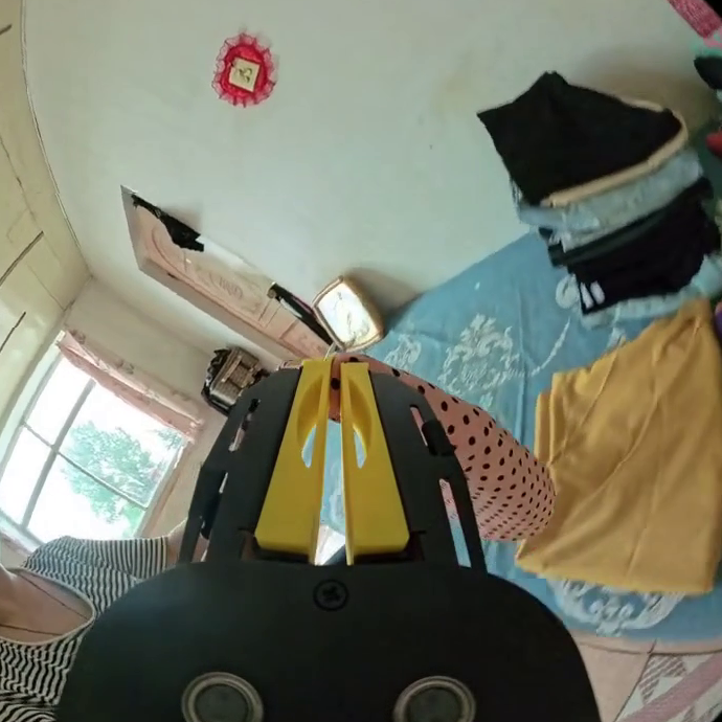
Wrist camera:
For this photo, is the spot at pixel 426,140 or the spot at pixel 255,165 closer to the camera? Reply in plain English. Of the spot at pixel 426,140 and the spot at pixel 255,165, the camera is closer to the spot at pixel 426,140.
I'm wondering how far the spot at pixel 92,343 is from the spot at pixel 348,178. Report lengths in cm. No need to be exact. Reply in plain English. Between the spot at pixel 348,178 and the spot at pixel 92,343, the distance is 376 centimetres.
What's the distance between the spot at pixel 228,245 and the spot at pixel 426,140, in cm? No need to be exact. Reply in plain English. The Euclidean distance from the spot at pixel 228,245 to the spot at pixel 426,140 measures 131 centimetres.
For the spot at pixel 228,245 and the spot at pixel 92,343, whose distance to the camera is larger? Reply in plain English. Between the spot at pixel 92,343 and the spot at pixel 228,245, the one that lies farther from the camera is the spot at pixel 92,343.
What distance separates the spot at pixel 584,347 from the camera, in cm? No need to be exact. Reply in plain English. Measured from the camera, the spot at pixel 584,347 is 58 centimetres away.
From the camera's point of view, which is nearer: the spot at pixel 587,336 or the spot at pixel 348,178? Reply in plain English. Checking the spot at pixel 587,336 against the spot at pixel 348,178, the one with less depth is the spot at pixel 587,336.
